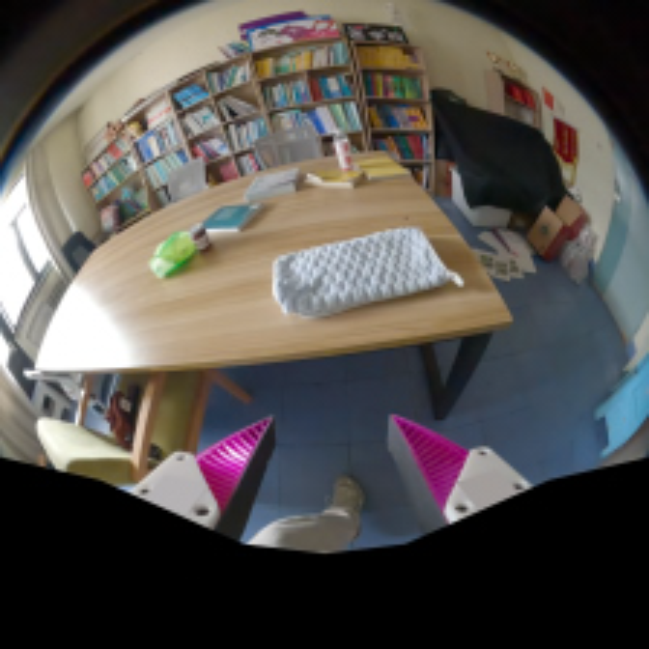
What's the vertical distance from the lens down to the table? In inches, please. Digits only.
14.5
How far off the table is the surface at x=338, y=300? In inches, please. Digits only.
1.1
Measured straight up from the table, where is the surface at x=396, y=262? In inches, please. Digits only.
1.3
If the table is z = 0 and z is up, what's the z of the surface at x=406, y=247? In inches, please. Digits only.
1.2
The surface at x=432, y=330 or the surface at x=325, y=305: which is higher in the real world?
surface at x=325, y=305
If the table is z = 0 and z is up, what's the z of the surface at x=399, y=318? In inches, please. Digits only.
0.0
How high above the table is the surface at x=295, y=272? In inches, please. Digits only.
1.6
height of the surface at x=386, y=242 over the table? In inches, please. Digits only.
1.4
